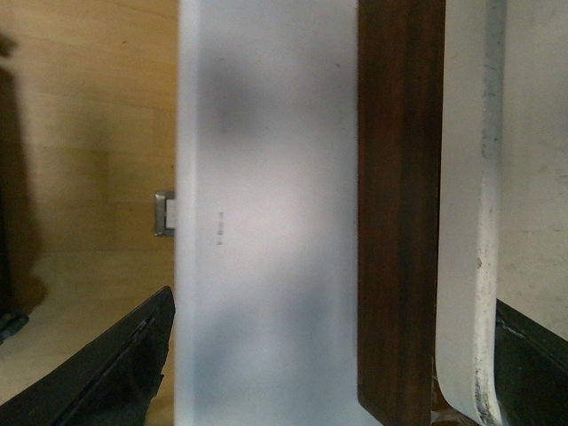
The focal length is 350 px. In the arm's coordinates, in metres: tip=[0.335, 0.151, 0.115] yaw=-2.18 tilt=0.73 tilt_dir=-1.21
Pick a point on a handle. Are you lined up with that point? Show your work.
Handle: at (466, 223)
Where the gripper would land if it went straight down: (197, 261)
Gap right in the picture ~ 0.027 m
Gap up in the picture ~ 0.021 m
Picture right, in the arm's axes = (cos(yaw), sin(yaw)) = (cos(-2.18), sin(-2.18)) = (-0.572, -0.820)
Picture up, in the arm's axes = (-sin(yaw), cos(yaw)) = (0.820, -0.572)
Move = gap right * picture right + gap up * picture up = 0.027 * (-0.572, -0.820) + 0.021 * (0.820, -0.572) = (0.002, -0.034) m
Target = tip + move = (0.335, 0.151) + (0.002, -0.034) = (0.337, 0.117) m
Distance to move = sqrt(0.002**2 + (-0.034)**2) = 0.034 m
Lined up (within 0.02 m)? 0.034 >= 0.02, so no
